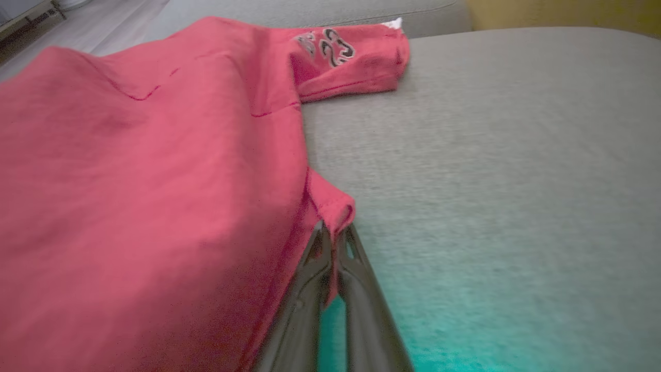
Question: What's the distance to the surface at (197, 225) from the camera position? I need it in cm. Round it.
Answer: 9 centimeters.

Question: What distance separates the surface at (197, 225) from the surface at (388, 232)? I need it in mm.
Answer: 73 millimeters.

